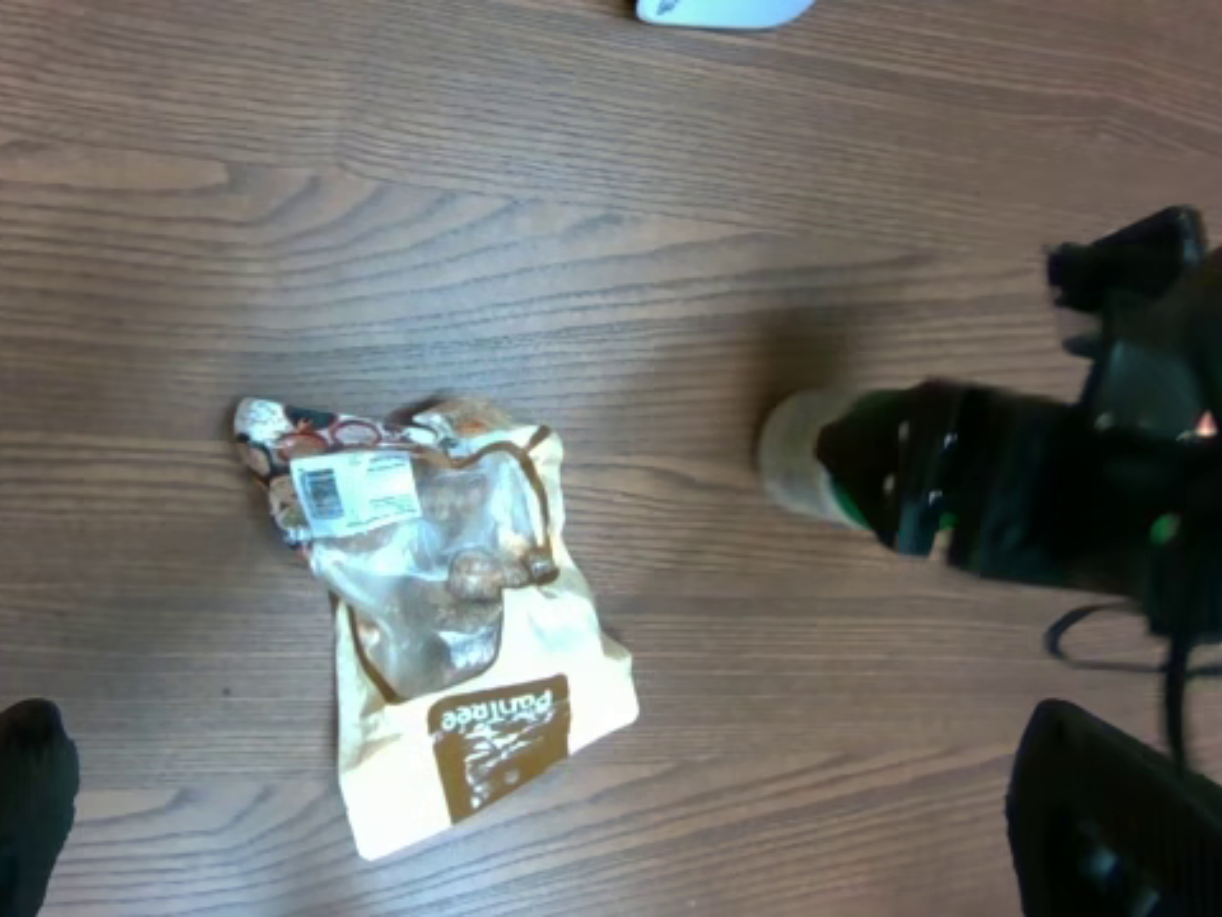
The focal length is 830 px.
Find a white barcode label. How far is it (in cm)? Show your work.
Position in the image: (357, 487)
Edges: (301, 501), (414, 481)
Size in pixels = sqrt((414 - 301)^2 + (501 - 481)^2) = 115 px
True size: about 4.8 cm
Depth = focal length * true size / size in pixels = 830 * 4.8 / 115 = 34.6 cm
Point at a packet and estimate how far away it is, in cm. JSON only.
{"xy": [416, 500], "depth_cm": 35.1}
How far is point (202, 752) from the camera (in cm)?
38.3
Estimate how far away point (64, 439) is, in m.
0.36
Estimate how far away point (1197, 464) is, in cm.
25.1
